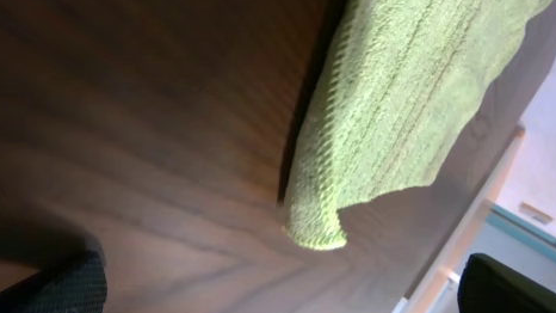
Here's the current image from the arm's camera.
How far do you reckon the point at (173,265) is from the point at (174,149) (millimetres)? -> 47mm.
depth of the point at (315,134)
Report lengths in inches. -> 5.3in.
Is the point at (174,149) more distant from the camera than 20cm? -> No.
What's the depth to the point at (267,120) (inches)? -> 4.8in.
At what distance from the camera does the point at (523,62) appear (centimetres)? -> 46.1cm.
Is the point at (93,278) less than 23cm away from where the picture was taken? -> Yes.
